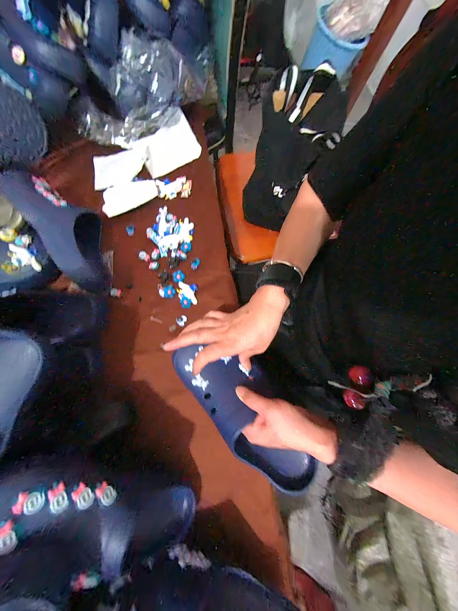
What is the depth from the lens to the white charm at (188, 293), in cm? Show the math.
Opposite edges: (179, 281), (195, 305)
True span parallel to the image plane ≈ 6.0 cm
Span in the image = sqrt((195 - 179)^2 + (305 - 281)^2) = 29 px
Focal length ≈ 200 px
Depth = focal length * true span / span in the image = 200 * 6.0 / 29 = 41.4 cm
